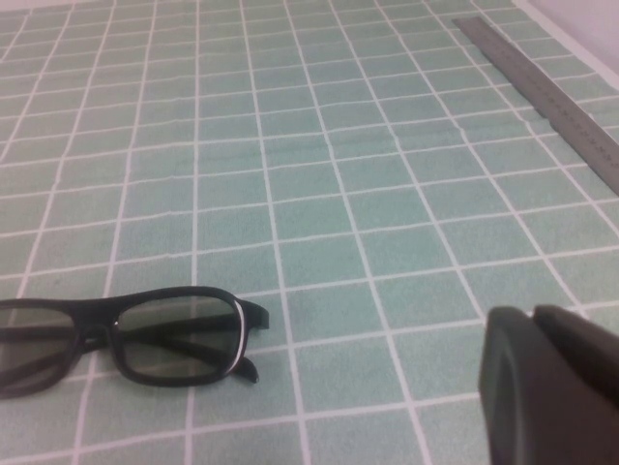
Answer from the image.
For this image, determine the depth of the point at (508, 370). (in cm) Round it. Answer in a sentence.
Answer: That's 10 cm.
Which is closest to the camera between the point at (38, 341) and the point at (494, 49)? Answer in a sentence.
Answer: The point at (38, 341) is closer.
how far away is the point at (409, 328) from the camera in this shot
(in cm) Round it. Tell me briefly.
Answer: Approximately 30 cm.
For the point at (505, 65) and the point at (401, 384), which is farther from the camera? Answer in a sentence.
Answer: The point at (505, 65) is the more distant one.
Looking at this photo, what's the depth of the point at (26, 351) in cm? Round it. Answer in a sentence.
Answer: I'd estimate 30 cm.
